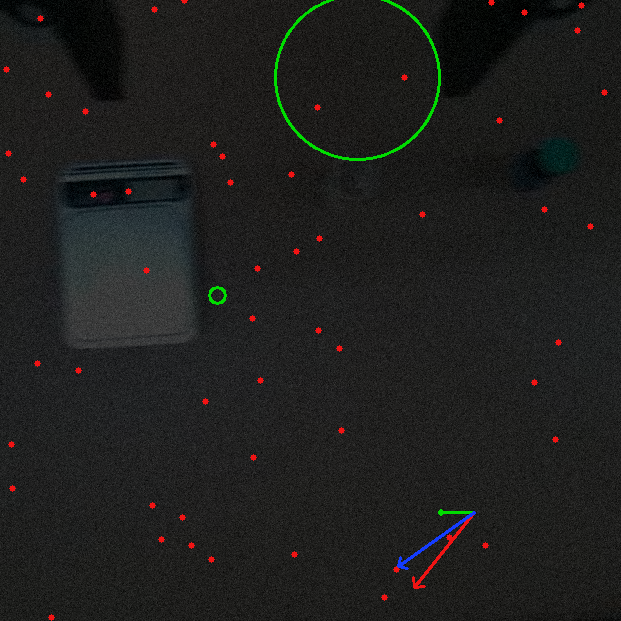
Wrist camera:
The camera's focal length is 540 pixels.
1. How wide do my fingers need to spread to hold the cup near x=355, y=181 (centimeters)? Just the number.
5.8
